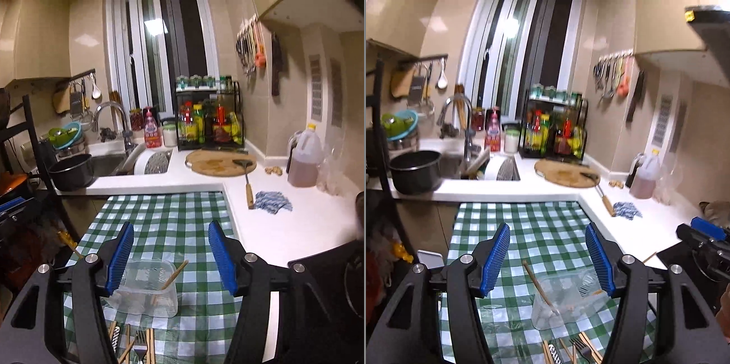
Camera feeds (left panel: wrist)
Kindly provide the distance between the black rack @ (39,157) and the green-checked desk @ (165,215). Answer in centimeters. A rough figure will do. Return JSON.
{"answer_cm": 64}
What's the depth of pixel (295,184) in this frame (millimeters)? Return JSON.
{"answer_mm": 585}
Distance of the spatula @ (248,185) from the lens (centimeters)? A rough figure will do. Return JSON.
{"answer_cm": 58}
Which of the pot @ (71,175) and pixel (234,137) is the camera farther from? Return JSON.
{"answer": "pixel (234,137)"}
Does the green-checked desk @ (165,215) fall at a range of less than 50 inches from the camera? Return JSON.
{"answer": true}
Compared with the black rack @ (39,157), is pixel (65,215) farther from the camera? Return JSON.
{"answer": true}
